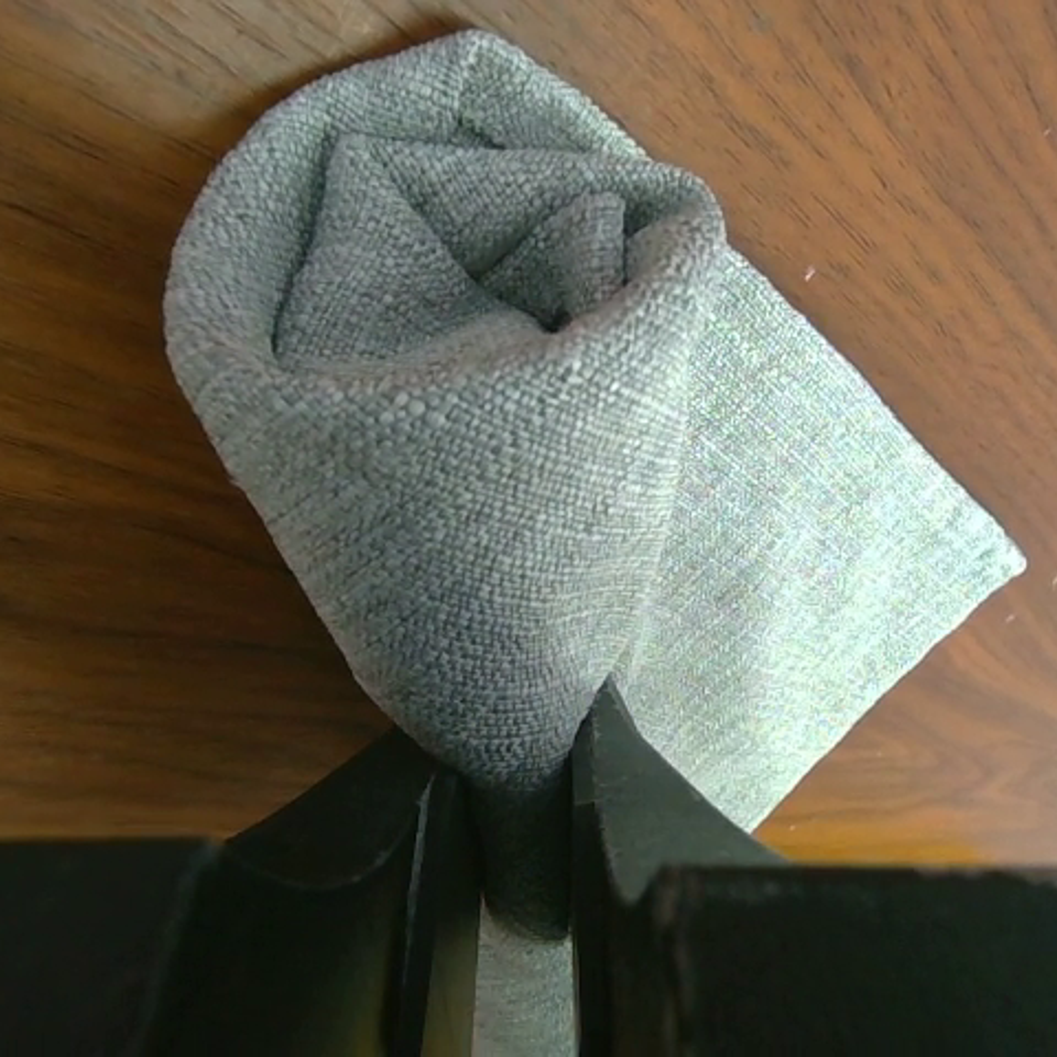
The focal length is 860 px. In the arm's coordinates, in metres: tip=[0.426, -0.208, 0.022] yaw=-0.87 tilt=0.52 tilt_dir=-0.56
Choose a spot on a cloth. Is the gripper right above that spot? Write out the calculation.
Cloth: at (547, 450)
Spot straight below the gripper: (504, 638)
Offset right in the picture ≈ -0.010 m, ignoring height (the point only appears right of the landing spot because of the viewpoint)
Offset up in the picture ≈ 0.065 m
Picture right, in the arm's axes = (cos(yaw), sin(yaw)) = (cos(-0.87), sin(-0.87)) = (0.645, -0.764)
Picture up, in the arm's axes = (-sin(yaw), cos(yaw)) = (0.764, 0.645)
Move = offset right · picture right + offset up · picture up = -0.010 · (0.645, -0.764) + 0.065 · (0.764, 0.645) = (0.043, 0.050) m
New position = tip + move = (0.426, -0.208) + (0.043, 0.050) = (0.469, -0.158) m
Length of the move = √(0.043² + 0.050²) = 0.066 m
Lined up (within 0.02 m)? 0.066 ≥ 0.02, so no
